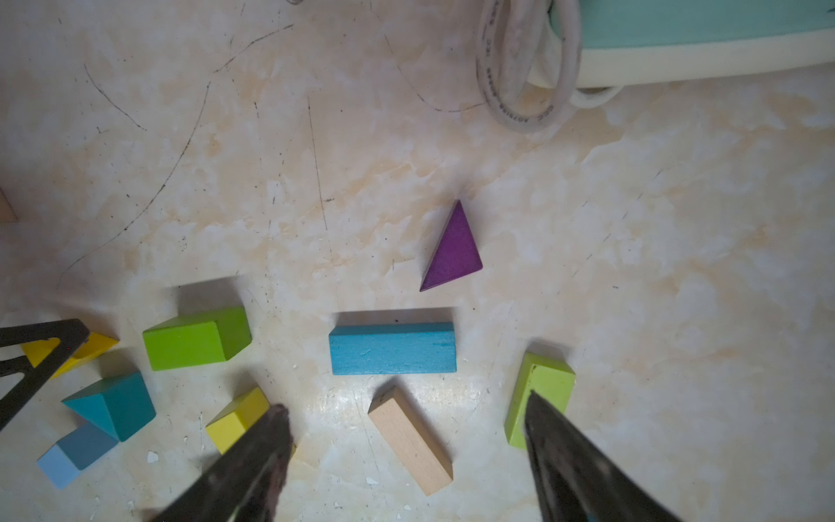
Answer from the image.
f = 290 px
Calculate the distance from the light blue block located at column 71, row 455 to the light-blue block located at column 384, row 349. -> Roughly 272 mm
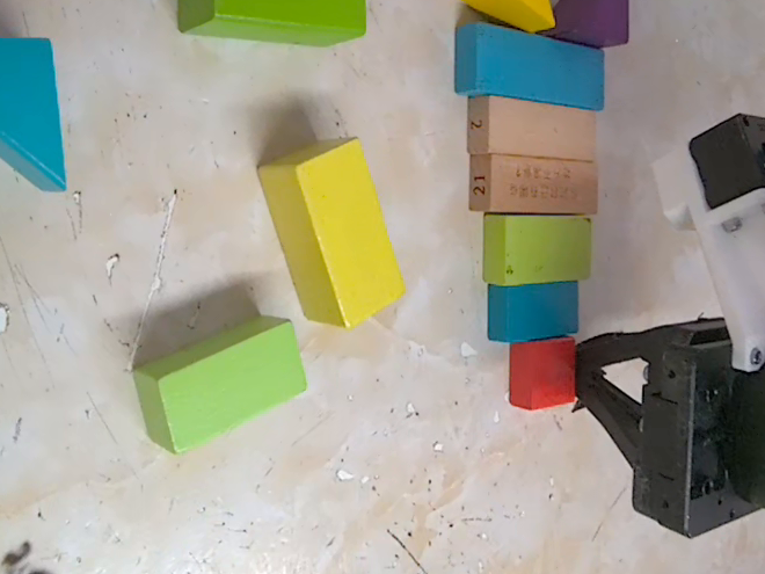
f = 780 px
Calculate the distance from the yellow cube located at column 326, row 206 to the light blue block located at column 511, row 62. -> Roughly 126 mm
